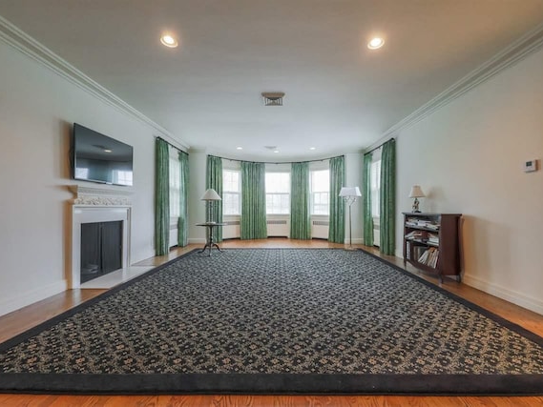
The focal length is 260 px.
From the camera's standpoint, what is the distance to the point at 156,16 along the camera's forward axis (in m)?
2.16

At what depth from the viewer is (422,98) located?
12.3 ft

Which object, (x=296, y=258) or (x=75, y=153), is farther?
(x=296, y=258)

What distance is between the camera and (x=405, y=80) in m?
3.22

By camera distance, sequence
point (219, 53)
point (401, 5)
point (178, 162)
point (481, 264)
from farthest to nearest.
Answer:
point (178, 162) > point (481, 264) > point (219, 53) > point (401, 5)

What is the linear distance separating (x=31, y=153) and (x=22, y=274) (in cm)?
122

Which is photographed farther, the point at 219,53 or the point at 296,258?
the point at 296,258

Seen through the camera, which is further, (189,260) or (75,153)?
(189,260)

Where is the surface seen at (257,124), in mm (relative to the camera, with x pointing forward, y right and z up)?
(4808, -267, 1456)

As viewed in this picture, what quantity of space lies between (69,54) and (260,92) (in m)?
2.11

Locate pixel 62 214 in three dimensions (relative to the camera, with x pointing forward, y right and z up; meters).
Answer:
(2.99, -2.43, -0.13)

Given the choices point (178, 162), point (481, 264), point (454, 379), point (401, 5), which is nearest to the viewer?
point (454, 379)

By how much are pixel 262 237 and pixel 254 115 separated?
4.41 m

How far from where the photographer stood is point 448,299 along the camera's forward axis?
280 centimetres

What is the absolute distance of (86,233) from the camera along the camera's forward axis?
131 inches

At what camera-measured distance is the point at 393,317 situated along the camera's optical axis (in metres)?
2.34

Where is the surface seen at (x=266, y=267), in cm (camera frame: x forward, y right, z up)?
(416, -8, -102)

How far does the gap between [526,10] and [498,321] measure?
258cm

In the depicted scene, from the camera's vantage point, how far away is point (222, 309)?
2.49 metres

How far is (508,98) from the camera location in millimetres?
2816

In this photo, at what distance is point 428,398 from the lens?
1457mm

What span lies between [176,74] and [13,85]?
59.9 inches

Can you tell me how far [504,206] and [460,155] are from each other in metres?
0.89
